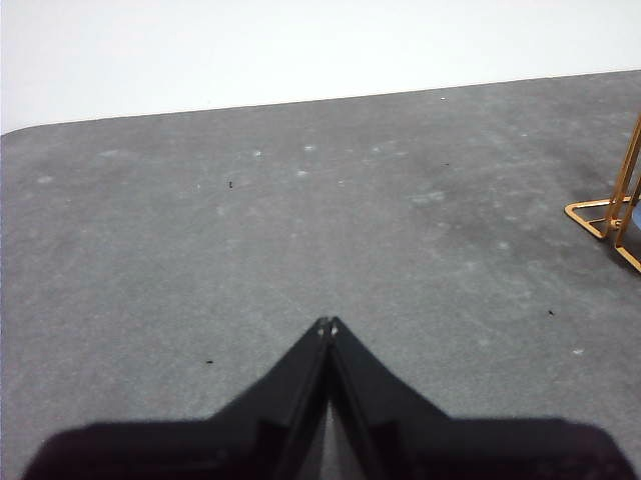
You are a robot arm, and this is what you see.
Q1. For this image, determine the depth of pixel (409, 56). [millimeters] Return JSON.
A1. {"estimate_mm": 707}

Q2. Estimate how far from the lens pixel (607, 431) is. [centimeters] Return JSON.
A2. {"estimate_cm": 22.3}

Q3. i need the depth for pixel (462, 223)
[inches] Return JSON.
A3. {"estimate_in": 15.3}

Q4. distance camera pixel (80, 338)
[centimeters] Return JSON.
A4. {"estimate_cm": 29.9}

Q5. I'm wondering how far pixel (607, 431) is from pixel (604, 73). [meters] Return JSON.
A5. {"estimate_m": 0.707}

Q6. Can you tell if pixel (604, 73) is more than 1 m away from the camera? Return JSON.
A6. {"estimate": false}

